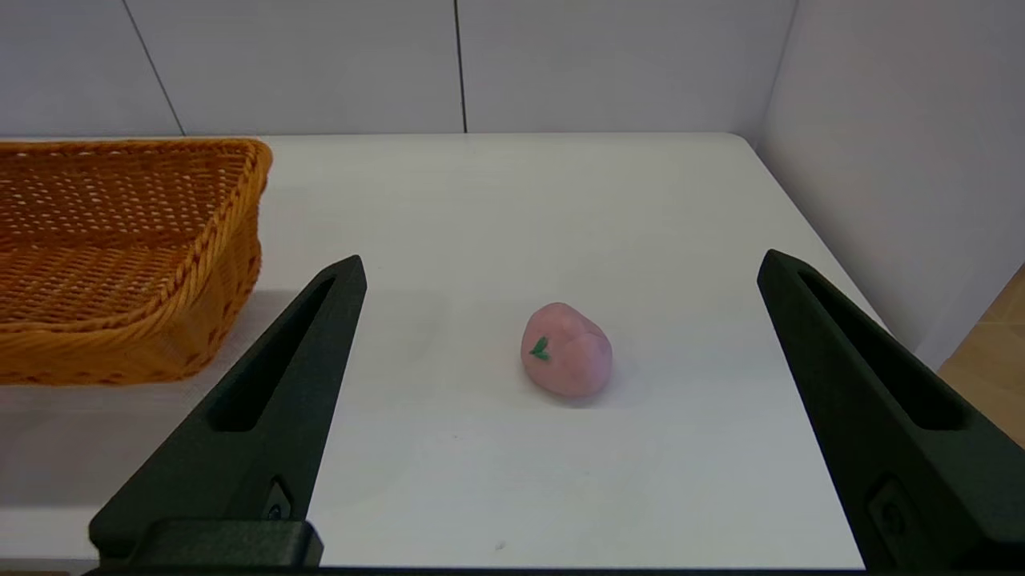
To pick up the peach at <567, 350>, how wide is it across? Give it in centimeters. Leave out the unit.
6.6
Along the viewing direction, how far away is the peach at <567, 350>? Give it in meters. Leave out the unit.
0.332
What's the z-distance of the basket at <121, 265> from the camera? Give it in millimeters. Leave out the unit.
441
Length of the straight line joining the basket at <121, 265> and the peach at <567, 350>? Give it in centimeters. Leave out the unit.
39.2
